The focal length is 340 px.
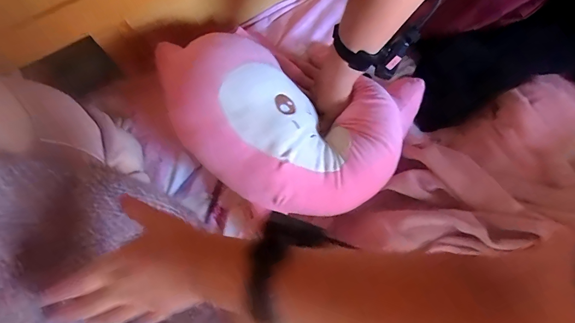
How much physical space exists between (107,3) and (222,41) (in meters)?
0.175

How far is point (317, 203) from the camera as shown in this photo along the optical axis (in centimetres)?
51.1

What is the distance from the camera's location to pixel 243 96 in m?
0.500

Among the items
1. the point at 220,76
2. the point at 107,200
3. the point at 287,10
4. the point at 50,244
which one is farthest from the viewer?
the point at 287,10

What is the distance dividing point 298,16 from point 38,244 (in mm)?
592

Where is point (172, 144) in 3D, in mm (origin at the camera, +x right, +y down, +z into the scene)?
(-214, -31, 629)

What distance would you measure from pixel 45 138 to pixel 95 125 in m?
0.088

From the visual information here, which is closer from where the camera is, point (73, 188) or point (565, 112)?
point (73, 188)

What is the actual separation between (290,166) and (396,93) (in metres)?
0.244

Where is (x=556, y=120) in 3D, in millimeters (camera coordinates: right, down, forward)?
(445, -68, 561)

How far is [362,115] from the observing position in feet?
1.831

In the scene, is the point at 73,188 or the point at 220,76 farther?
the point at 220,76

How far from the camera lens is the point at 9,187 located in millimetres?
371

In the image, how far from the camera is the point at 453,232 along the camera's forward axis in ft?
1.724

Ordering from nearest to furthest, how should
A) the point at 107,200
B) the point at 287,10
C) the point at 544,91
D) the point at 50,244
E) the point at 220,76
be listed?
the point at 50,244, the point at 107,200, the point at 220,76, the point at 544,91, the point at 287,10

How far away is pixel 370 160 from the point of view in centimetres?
52.4

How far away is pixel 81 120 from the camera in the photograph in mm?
500

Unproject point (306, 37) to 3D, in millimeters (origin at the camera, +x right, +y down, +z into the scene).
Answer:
(40, -253, 689)

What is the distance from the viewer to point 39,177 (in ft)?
1.288

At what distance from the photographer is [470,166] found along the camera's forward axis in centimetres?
56.5

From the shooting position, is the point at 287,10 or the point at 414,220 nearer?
the point at 414,220

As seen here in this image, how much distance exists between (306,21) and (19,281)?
628 mm

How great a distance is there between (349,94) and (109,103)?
42.3 centimetres
